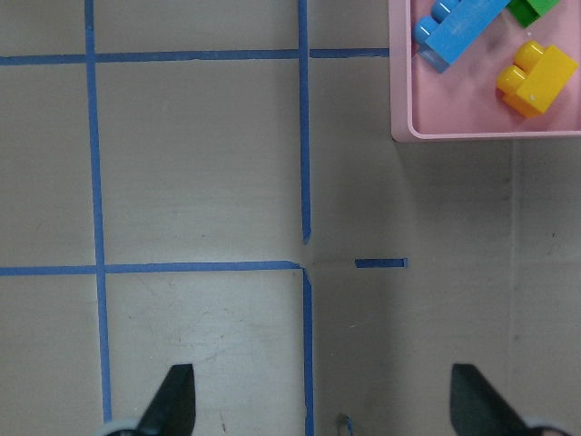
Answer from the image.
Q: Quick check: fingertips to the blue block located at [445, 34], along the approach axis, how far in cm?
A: about 30.5 centimetres
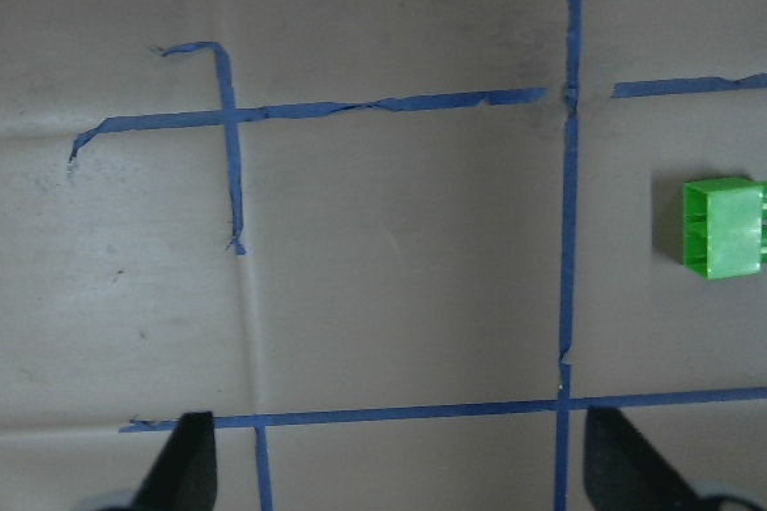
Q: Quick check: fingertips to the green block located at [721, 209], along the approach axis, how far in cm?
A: about 25.1 centimetres
